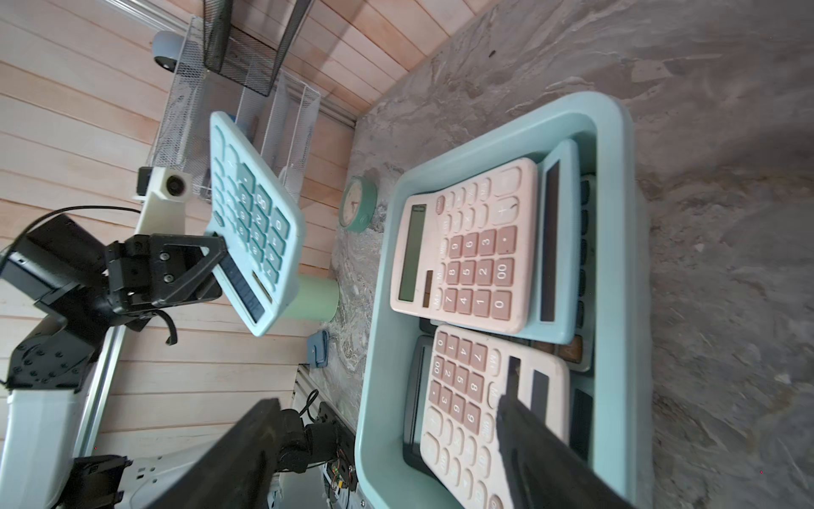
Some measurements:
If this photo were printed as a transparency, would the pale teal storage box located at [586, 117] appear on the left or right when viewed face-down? Left
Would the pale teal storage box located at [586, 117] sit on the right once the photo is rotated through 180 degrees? No
